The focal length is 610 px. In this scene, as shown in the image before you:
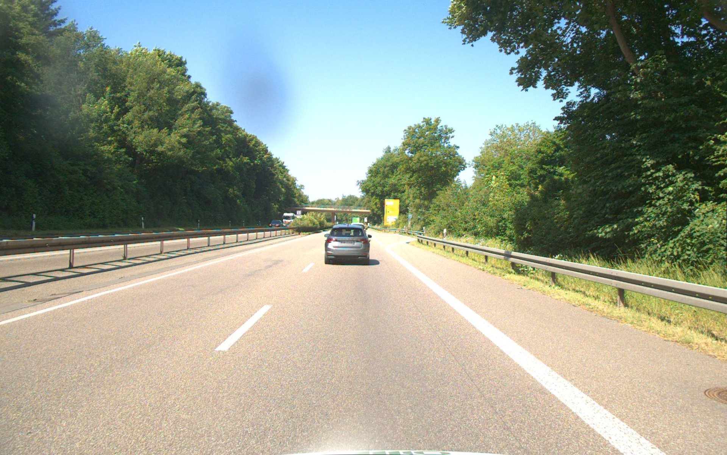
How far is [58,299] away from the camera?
38.8 feet

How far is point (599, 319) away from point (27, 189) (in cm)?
4304

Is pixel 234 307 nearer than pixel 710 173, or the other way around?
pixel 234 307

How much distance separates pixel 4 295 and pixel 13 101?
36566 millimetres

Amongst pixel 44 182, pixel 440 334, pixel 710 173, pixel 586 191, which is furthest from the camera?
pixel 44 182

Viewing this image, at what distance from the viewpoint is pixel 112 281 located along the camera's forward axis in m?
15.7

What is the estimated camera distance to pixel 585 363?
693 cm

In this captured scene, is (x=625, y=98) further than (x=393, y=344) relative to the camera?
Yes

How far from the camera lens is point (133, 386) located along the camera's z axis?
5.73 metres

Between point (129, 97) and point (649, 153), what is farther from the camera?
point (129, 97)

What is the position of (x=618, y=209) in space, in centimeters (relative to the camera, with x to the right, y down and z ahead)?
(660, -36, 1624)

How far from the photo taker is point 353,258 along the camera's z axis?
21.6 meters

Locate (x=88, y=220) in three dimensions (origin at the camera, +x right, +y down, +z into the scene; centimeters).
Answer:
(-2374, -23, 5157)

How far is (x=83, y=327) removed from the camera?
29.0 ft

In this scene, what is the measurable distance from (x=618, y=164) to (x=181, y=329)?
35.6 ft

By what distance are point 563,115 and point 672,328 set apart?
10.3 metres

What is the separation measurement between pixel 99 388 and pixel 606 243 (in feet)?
47.5

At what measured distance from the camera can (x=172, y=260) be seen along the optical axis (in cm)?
2304

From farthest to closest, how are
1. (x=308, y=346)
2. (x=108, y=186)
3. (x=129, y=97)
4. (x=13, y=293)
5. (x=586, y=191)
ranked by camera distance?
(x=129, y=97), (x=108, y=186), (x=586, y=191), (x=13, y=293), (x=308, y=346)

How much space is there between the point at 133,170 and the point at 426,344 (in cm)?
7065

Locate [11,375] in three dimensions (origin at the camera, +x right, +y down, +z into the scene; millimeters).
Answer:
(-3595, 1448, 6147)

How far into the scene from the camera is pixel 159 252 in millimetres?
25716

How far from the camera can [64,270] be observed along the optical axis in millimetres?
16668
